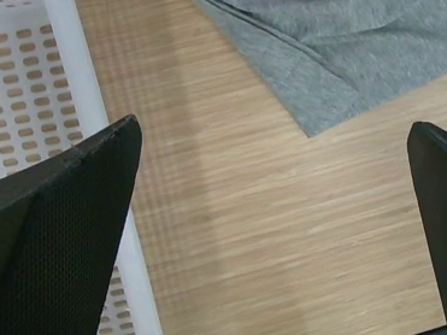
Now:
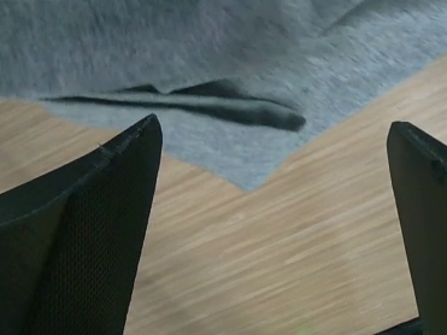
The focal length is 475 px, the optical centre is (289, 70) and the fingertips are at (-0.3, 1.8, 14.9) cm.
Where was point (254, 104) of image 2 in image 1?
[337, 70]
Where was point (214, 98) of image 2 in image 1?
[320, 56]
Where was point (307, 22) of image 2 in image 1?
[382, 16]
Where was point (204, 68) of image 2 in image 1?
[330, 25]
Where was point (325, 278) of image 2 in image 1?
[332, 261]
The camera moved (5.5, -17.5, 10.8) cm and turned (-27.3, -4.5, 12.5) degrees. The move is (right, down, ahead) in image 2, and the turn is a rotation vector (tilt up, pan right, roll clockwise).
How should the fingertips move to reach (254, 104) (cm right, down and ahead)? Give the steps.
In image 1: (337, 70)
Lens distortion: small
Without the rotation = (337, 70) rotated by (27.3, 4.5, -12.5) degrees = (356, -192)
Shift in y = -192 - 104 = -296 px
Pixels from centre = -192 - 70 = -262 px
Depth = (focal length × move down - pixels from centre × move ahead) / shift = (475 × (-17.5) - (-262) × 10.8) / (-296) = (-8312.5 - (-2829.6)) / (-296) = -5482.9 / (-296) = 18.5 cm
Right of the camera = (x - centre x) × depth / focal length = (254 - 289) × 18.5 / 475 = -1.4 cm
Down from the camera = (y - centre y) × depth / focal length = (104 - 70) × 18.5 / 475 = 1.3 cm
Offset = (right, down, depth) - fingertips = (-1.4, 1.3, 18.5) - (-0.3, 1.8, 14.9) = (-1.1, -0.5, 3.6) cm
Would the fingertips close on that exact spot? no
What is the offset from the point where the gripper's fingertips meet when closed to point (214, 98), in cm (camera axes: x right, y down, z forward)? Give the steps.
In image 1: (320, 56)
Lens distortion: small
Without the rotation = (320, 56) rotated by (27.3, 4.5, -12.5) degrees = (334, -205)
Shift in y = -205 - 98 = -303 px
Pixels from centre = -205 - 70 = -275 px
Depth = (focal length × move down - pixels from centre × move ahead) / shift = (475 × (-17.5) - (-275) × 10.8) / (-303) = (-8312.5 - (-2970)) / (-303) = -5342.5 / (-303) = 17.6 cm
Right of the camera = (x - centre x) × depth / focal length = (214 - 289) × 17.6 / 475 = -2.8 cm
Down from the camera = (y - centre y) × depth / focal length = (98 - 70) × 17.6 / 475 = 1.0 cm
Offset = (right, down, depth) - fingertips = (-2.8, 1.0, 17.6) - (-0.3, 1.8, 14.9) = (-2.5, -0.8, 2.7) cm
Would the fingertips close on that exact spot? no
